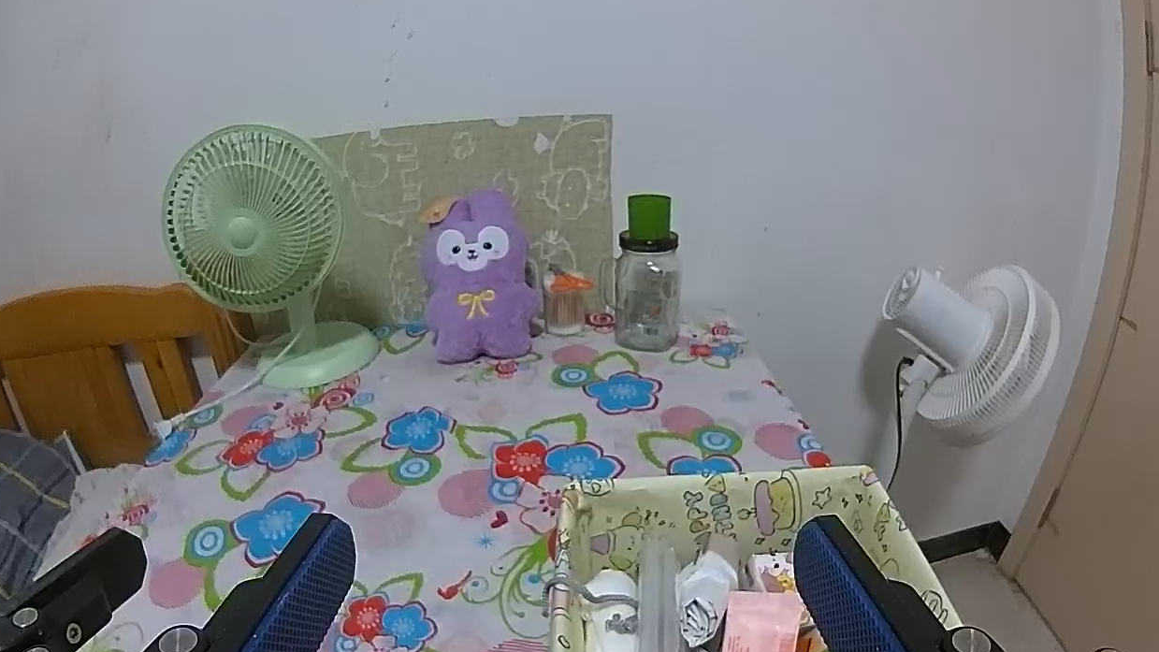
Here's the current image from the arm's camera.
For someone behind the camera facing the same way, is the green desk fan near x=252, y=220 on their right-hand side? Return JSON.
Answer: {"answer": "no"}
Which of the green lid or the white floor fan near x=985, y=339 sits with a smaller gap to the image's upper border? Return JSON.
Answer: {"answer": "the green lid"}
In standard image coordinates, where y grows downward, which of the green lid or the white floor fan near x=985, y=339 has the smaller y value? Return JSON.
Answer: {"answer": "the green lid"}
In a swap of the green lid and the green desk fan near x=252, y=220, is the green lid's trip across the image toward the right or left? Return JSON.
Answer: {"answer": "left"}
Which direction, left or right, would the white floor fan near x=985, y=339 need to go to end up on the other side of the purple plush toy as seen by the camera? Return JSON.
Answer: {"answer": "left"}
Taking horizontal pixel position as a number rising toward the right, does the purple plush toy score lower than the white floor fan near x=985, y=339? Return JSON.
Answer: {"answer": "yes"}
